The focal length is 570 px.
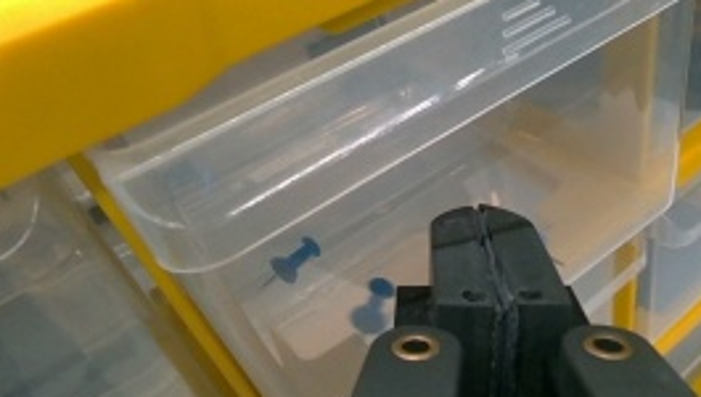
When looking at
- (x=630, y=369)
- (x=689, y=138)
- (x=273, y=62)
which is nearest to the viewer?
(x=630, y=369)

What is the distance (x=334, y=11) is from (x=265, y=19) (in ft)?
0.034

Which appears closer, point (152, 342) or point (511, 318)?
point (511, 318)

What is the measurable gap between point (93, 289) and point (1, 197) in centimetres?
2.3

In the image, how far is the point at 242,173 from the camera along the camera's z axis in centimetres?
8.5

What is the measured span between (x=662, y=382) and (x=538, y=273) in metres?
0.026

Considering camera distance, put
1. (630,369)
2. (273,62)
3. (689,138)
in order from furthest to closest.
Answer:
(689,138), (273,62), (630,369)

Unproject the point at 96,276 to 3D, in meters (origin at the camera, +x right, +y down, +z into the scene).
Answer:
(-0.038, 0.012, 0.091)

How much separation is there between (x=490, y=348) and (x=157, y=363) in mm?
63

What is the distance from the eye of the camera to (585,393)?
6.3 cm

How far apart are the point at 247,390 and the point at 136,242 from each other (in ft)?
0.114

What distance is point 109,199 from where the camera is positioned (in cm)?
8.5

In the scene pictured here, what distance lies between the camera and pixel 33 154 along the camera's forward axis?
2.69 inches

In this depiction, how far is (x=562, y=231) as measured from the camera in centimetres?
15.7

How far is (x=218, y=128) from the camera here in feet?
0.267

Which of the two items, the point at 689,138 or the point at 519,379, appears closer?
the point at 519,379

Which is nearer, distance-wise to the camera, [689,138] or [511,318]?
[511,318]

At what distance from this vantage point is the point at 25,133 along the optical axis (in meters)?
0.067

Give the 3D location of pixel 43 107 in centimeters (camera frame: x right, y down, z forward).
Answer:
(-3.3, -1.0, 6.7)

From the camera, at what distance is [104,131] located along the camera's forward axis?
2.81 inches

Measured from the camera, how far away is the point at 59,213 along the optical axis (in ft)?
0.267

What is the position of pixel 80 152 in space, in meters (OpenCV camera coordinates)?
(-0.031, -0.005, 0.071)
